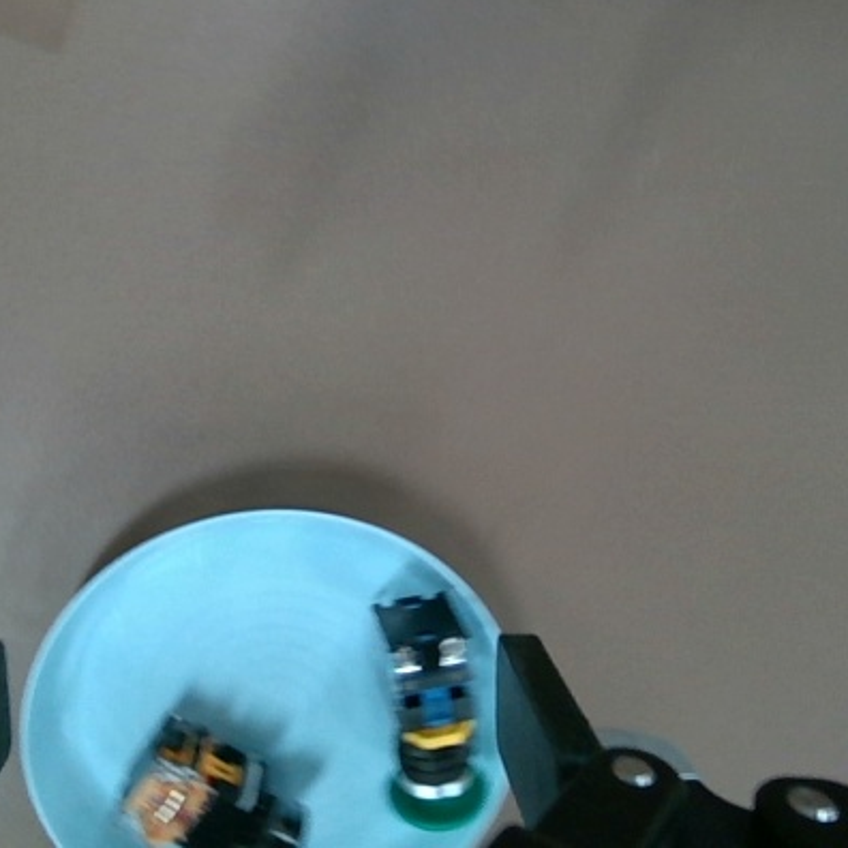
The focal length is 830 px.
1. In which direction and by how much should the end effector translate sideways to align with the light blue plate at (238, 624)? In millimeters, please. Answer in a sentence.
Measured sideways from the fingers, the position of the light blue plate is 17mm to the left.
2. Compute the distance along the gripper's forward axis from the finger tips to the light blue plate. In millimeters, please. Answer in a sentence.
The light blue plate lies ahead of the gripper tips, along the gripper axis, by 148mm.
